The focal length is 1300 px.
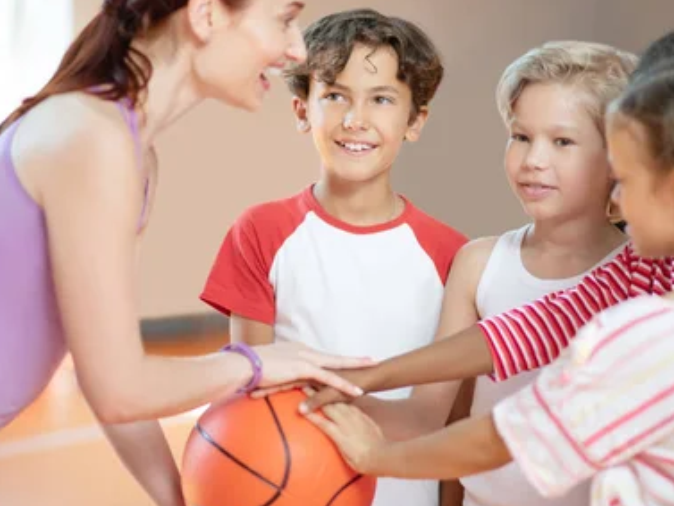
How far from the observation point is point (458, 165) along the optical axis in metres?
8.00

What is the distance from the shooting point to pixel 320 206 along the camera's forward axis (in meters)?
2.82

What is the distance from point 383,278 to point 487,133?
5441 mm

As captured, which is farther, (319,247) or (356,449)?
(319,247)

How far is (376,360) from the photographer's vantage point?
8.43 ft

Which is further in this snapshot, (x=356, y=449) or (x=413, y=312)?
(x=413, y=312)

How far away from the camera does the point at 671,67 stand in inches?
75.0

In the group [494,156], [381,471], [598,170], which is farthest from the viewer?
[494,156]

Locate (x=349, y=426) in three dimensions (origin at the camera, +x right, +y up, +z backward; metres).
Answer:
(0.02, -0.30, -2.24)

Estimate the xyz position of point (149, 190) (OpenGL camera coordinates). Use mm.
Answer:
(-314, 105, -2179)

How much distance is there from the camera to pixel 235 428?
7.23 ft

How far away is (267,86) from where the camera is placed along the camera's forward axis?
224 centimetres

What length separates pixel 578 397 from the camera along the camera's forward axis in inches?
71.6

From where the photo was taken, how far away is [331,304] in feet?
8.84

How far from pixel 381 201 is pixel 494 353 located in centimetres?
56

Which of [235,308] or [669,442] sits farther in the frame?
[235,308]

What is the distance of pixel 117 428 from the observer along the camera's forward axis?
2451 millimetres

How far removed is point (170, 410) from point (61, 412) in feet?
13.2

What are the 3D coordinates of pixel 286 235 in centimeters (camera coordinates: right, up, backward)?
(-11, 4, -276)

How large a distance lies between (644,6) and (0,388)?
7.08 m

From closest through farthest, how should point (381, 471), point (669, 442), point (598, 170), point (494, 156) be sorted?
point (669, 442)
point (381, 471)
point (598, 170)
point (494, 156)

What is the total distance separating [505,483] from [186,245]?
15.6 feet

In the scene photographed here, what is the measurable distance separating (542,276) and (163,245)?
4684 millimetres
